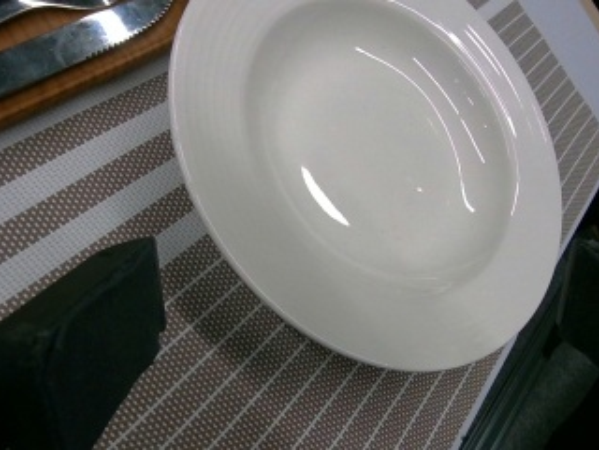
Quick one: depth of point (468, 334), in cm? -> 17.2 cm.
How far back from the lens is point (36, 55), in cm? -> 15.5 cm.
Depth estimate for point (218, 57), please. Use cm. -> 15.8 cm.
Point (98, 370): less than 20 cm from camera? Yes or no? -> Yes.
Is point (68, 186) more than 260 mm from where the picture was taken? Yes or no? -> No.
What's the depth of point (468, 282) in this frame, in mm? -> 190 mm.
